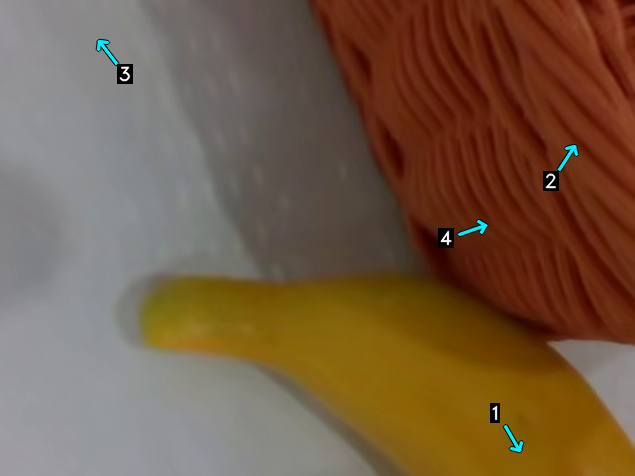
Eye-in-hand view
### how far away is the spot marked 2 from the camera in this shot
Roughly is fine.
About 0.13 m.

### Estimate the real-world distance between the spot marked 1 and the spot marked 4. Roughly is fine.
About 0.04 m.

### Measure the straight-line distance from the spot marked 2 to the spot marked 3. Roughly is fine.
About 0.11 m.

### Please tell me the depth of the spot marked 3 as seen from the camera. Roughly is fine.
About 0.21 m.

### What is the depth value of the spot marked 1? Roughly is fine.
About 0.17 m.

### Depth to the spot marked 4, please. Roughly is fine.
About 0.17 m.

